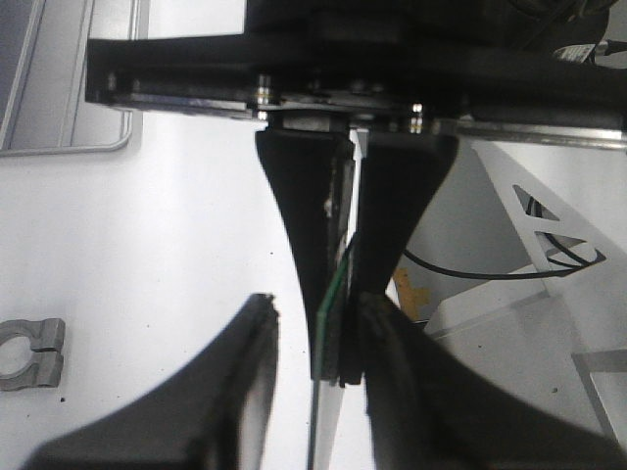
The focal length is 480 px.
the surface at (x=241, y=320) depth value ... 0.111m
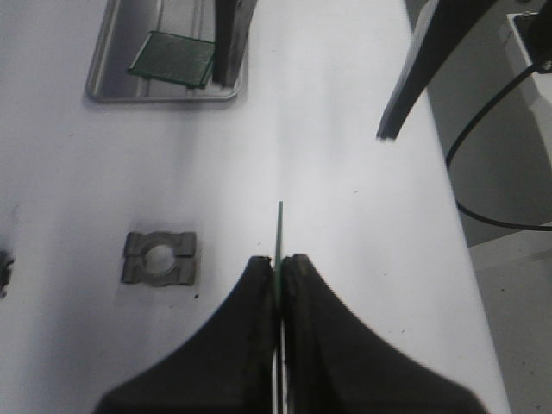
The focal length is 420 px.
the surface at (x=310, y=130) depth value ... 0.391m
